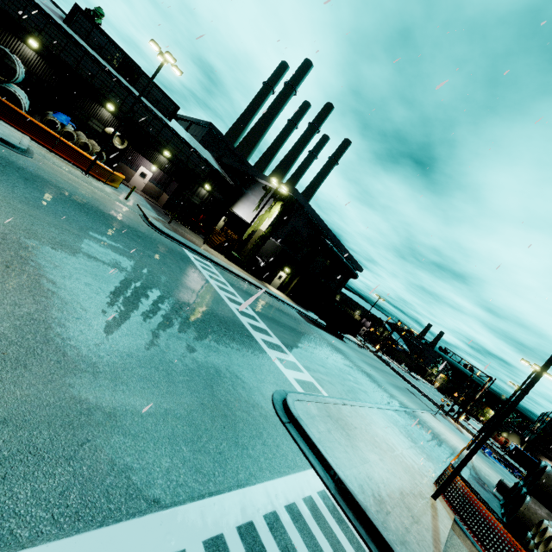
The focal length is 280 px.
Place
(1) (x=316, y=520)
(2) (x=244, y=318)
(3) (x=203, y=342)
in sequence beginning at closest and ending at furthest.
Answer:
(1) (x=316, y=520) → (3) (x=203, y=342) → (2) (x=244, y=318)

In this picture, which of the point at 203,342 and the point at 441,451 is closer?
the point at 203,342

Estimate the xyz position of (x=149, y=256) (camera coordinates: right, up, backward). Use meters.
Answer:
(-6.22, 0.96, -13.59)

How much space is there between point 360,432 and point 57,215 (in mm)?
14472

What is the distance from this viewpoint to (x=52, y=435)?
3752 millimetres

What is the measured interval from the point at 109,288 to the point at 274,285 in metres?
29.2

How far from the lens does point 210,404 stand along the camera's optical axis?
6617mm

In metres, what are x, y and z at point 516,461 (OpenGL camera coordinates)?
(32.01, -24.65, -36.78)

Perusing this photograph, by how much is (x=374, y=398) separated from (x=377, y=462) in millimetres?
11336

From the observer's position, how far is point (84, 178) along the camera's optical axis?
1850 centimetres

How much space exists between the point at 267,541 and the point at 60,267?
25.8 ft

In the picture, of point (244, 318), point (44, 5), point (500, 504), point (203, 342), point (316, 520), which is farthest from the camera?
point (44, 5)

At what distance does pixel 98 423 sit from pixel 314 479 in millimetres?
5230

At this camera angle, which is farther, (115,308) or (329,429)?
(329,429)

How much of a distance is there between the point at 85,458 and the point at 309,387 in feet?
32.5

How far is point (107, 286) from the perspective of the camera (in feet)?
27.1

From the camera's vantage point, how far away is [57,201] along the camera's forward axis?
1171 centimetres

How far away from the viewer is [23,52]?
69.9 ft

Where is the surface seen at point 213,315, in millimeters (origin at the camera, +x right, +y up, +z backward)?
(-2797, -1755, -12344)

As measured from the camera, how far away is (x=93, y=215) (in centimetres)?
1337

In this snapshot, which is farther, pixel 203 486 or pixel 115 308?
pixel 115 308

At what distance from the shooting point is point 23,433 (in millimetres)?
3559

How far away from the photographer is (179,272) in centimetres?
1460
